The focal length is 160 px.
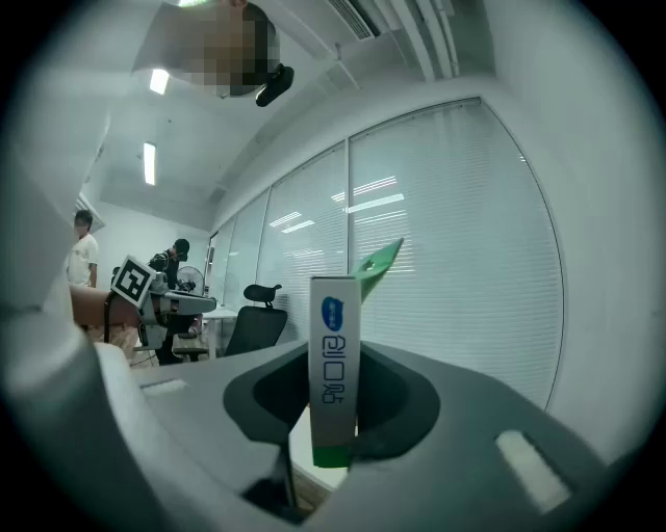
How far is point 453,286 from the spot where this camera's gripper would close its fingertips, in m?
0.674

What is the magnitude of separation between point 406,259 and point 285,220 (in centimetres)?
106.1

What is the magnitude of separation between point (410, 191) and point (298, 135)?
1.522 metres

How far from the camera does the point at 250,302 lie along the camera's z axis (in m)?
1.538

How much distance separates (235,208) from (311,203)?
187.8cm

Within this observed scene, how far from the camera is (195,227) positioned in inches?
123.08

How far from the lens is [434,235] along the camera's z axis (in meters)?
0.628

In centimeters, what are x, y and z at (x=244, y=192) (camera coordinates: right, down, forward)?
(-140.8, -110.1, 212.7)

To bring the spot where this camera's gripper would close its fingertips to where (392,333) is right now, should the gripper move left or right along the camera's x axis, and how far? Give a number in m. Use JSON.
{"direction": "right", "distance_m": 0.285}

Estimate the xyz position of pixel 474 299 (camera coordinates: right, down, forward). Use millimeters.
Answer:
(557, 146, 498)

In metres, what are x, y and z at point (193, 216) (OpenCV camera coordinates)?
(-3.514, -1.162, 3.034)

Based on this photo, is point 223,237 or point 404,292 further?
point 223,237

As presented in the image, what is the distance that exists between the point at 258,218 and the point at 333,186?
1.073 m

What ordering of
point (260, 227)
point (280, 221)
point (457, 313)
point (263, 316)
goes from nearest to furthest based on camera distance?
1. point (457, 313)
2. point (263, 316)
3. point (280, 221)
4. point (260, 227)

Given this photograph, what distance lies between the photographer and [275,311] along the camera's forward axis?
108.8 centimetres

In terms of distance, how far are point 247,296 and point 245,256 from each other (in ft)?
2.639

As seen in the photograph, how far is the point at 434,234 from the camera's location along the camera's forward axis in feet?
2.063

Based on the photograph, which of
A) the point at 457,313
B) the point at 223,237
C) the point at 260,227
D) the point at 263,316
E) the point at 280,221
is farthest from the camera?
the point at 223,237

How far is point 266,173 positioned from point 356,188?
1.434m

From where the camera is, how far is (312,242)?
1.094 m

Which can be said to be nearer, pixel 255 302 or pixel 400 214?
pixel 400 214

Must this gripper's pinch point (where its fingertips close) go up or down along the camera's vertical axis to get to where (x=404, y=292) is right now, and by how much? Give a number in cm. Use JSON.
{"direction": "down", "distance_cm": 8.2}

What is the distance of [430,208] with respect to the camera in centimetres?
64.7

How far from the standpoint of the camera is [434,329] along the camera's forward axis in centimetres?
57.8

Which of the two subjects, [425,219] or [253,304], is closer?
[425,219]

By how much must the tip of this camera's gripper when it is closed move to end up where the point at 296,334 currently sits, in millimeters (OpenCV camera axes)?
(-281, 477, 992)

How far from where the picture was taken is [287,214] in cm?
132.8
